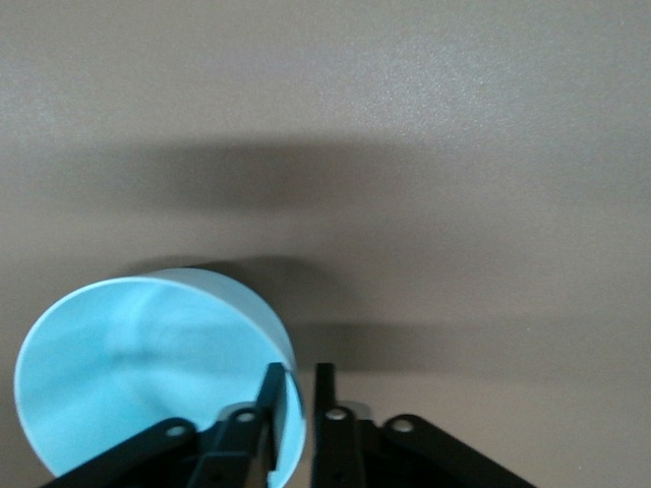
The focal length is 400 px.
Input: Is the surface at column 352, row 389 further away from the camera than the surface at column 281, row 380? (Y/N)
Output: Y
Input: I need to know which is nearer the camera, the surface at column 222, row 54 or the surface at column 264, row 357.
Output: The surface at column 222, row 54
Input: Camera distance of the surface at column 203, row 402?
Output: ~20.8 cm
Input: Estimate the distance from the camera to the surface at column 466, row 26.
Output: ~15.8 cm
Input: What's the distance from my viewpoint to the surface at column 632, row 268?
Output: ~17.9 cm
